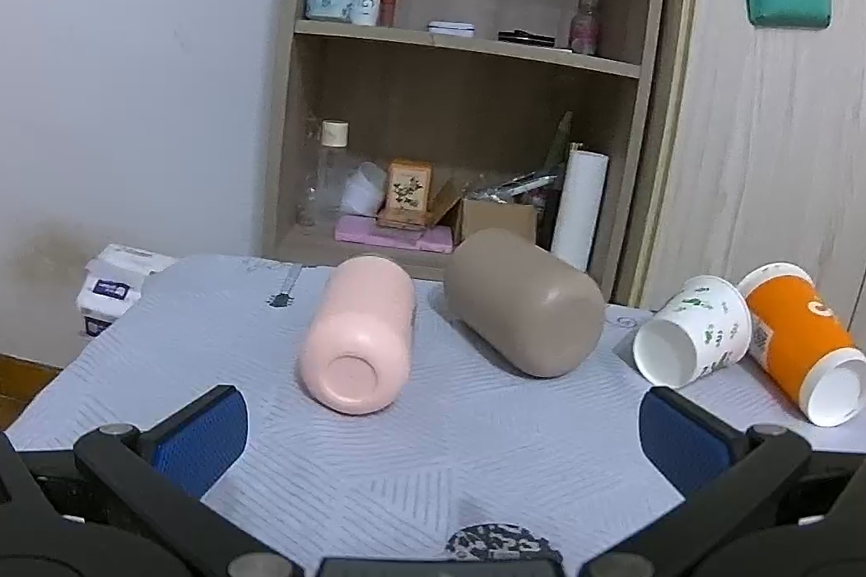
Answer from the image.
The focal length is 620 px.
[request] As a shutter curtain closes across the frame starting from the right, which is hidden last, the pink bottle near (357, 343) or the white paper cup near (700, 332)? Format: JSON
[reply] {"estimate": "the pink bottle"}
[request] In a photo editor, should I drag the white paper cup left or right to bring it horizontally closer to the pink bottle near (357, 343)? Format: JSON
[reply] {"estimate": "left"}
